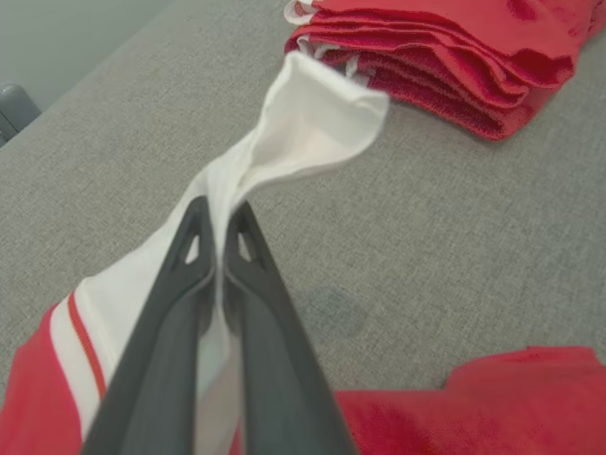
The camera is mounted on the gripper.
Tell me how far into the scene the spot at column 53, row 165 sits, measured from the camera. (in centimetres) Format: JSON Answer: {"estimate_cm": 26.4}
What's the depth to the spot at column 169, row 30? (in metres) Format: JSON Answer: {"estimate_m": 0.338}
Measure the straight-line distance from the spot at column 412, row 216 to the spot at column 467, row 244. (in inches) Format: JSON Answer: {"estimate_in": 1.1}
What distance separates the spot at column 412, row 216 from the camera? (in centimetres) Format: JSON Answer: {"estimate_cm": 23.4}
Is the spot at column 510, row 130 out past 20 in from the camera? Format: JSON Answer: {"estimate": false}
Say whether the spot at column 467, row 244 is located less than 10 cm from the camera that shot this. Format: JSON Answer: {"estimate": false}
